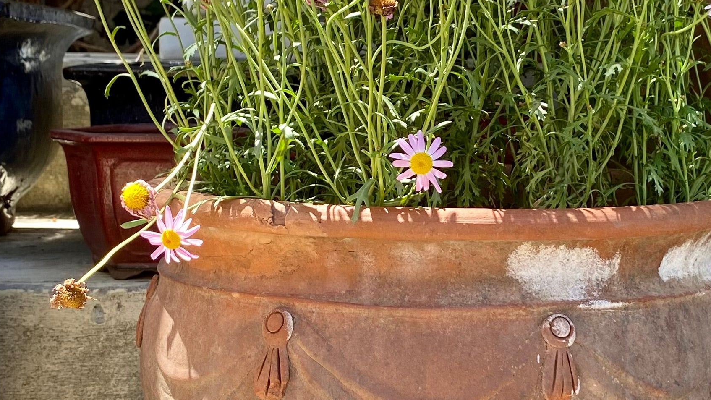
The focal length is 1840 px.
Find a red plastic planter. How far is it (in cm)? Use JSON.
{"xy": [105, 183], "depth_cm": 166.5}
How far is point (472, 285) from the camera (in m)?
1.21
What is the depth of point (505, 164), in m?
1.37
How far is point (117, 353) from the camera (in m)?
1.62
